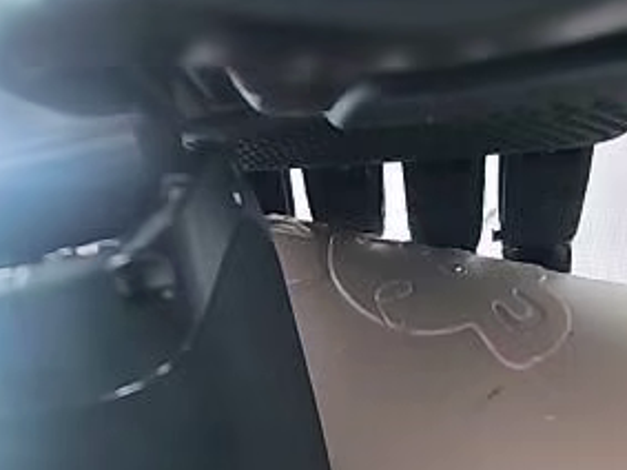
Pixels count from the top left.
Operator: Estimate, in the real 3D scene, the distance from the spot at column 424, row 457 to the spot at column 160, row 196. (Unit: cm) Format: JSON
Robot: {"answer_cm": 5.3}
Operator: Which is farther from the spot the photo was taken from, the spot at column 85, row 411 or the spot at column 577, row 400? Format: JSON
Robot: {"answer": "spot at column 577, row 400"}
Operator: Tell me the distance from the camera to the spot at column 160, row 196. (Unit: cm) Format: JSON
Robot: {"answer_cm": 6.1}
Operator: How far is the spot at column 415, row 231 from me, looking through this camera? (Unit: cm) Format: JSON
Robot: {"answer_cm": 14.3}
